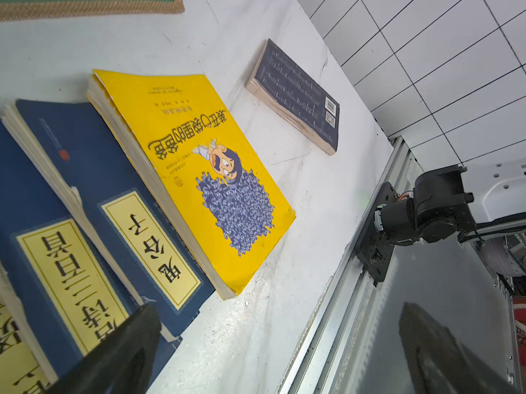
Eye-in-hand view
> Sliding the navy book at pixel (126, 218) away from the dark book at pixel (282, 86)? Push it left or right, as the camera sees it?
left
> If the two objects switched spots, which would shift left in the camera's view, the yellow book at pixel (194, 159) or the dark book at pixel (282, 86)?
the dark book
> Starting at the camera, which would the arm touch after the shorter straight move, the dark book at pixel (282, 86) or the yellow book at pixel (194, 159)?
the yellow book
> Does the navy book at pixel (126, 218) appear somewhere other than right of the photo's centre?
yes
